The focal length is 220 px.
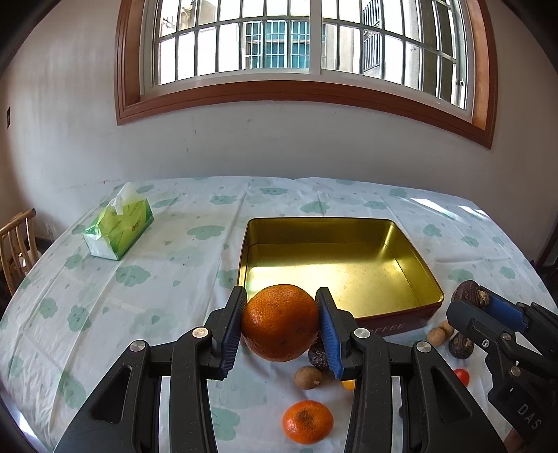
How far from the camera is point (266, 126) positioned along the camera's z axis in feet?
2.005

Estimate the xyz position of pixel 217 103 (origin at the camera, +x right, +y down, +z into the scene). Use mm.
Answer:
(-201, -424, 571)

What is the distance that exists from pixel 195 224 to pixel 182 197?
144 mm

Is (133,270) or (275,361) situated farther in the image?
(133,270)

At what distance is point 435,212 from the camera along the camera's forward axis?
1.498 feet

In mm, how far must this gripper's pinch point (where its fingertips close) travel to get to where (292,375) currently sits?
111

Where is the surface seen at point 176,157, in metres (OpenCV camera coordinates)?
(-0.377, -0.287, 0.682)

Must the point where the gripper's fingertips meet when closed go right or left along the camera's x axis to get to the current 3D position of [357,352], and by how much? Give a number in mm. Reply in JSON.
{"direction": "right", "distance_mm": 30}

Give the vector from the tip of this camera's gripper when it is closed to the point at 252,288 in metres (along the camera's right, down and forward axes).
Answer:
(-0.036, 0.032, 0.137)

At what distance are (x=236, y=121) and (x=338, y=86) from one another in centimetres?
33.8

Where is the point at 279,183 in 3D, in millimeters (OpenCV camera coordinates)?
(-1, -137, 544)

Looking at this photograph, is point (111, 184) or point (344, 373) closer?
point (344, 373)

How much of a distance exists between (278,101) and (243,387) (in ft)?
2.243

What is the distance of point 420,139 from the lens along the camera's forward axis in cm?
56.9

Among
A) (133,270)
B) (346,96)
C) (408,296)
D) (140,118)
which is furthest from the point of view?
(140,118)

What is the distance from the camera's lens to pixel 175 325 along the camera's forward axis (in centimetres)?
21.5

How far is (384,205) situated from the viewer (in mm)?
471

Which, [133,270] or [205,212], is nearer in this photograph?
[133,270]

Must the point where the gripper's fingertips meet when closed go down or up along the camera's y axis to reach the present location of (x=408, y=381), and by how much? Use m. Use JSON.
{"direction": "down", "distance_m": 0.022}

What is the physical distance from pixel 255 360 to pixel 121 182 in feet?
3.119

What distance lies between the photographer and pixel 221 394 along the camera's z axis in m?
0.156

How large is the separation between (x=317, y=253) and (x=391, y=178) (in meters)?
0.531

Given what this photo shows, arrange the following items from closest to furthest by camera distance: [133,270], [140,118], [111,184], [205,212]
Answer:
[133,270], [205,212], [140,118], [111,184]

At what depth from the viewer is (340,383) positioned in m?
0.167

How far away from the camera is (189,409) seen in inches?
1.58

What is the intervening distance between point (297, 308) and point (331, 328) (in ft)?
0.059

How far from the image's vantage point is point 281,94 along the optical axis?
0.543m
